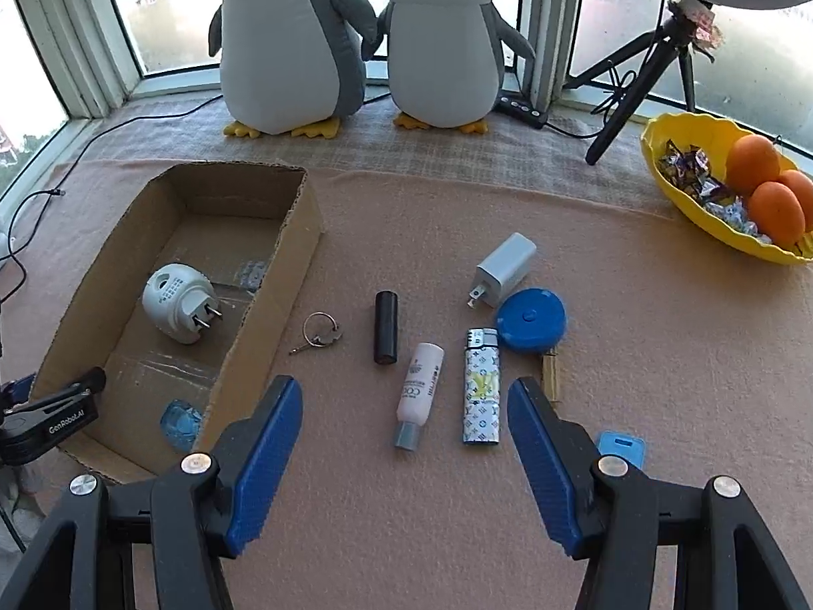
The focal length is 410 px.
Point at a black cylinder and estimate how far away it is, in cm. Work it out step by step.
Position in the image: (385, 326)
Endpoints: (385, 365), (386, 290)
Apparent span = sqrt((386 - 385)^2 + (365 - 290)^2) = 75 px
Physical span ≈ 5.5 cm
Distance from the camera = focal length * physical span / apparent span = 410 * 5.5 / 75 = 30.1 cm
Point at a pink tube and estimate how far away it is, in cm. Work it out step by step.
Position in the image: (420, 388)
Endpoints: (402, 449), (431, 343)
Apparent span = sqrt((431 - 402)^2 + (449 - 343)^2) = 110 px
Physical span ≈ 7.1 cm
Distance from the camera = focal length * physical span / apparent span = 410 * 7.1 / 110 = 26.5 cm
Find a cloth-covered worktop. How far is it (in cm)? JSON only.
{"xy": [669, 381], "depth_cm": 25.8}
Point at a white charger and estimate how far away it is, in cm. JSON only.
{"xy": [505, 267], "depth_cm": 28.3}
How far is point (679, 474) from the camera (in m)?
0.216
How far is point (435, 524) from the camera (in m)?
0.219
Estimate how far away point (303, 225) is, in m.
0.302
